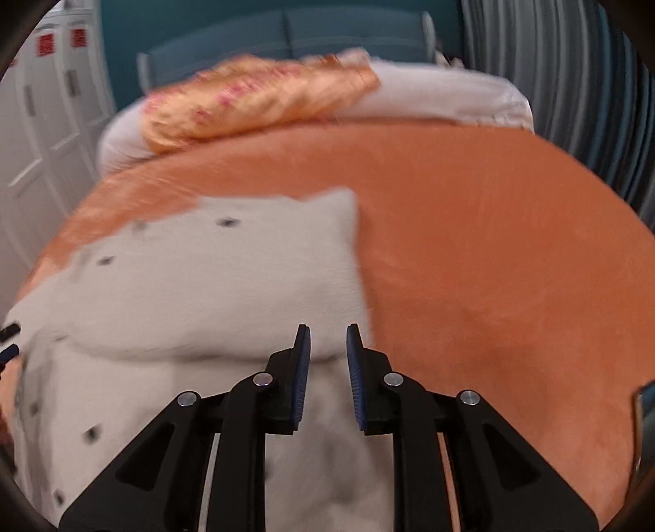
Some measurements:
the point at 427,194 depth: 31.1 cm
farther of the point at 194,68 and the point at 226,78: the point at 194,68
the point at 477,263 to the point at 364,160 dist: 26.7 cm
the point at 291,92 z distance from camera: 54.2 cm
camera-to-point at 364,160 distance: 40.0 cm
the point at 399,370 depth value: 15.7 cm
depth reading for the point at 477,263: 21.9 cm
Distance (the point at 427,194, the point at 194,68): 155.3 cm
